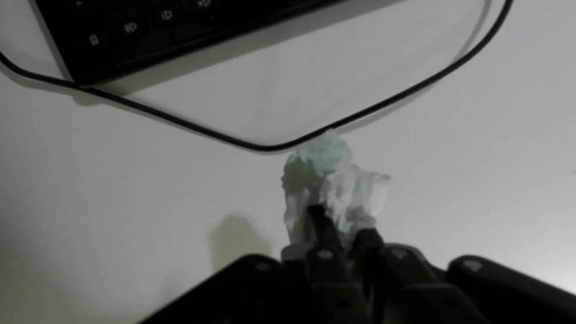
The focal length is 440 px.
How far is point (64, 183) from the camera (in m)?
0.276
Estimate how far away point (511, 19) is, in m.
0.241
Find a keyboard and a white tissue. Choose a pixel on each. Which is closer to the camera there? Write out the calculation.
Keyboard: pixel (130, 20), depth ≈ 21.5 cm
White tissue: pixel (325, 181), depth ≈ 15.6 cm
Depths: 15.6 < 21.5
Closer: white tissue
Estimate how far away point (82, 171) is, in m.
0.273
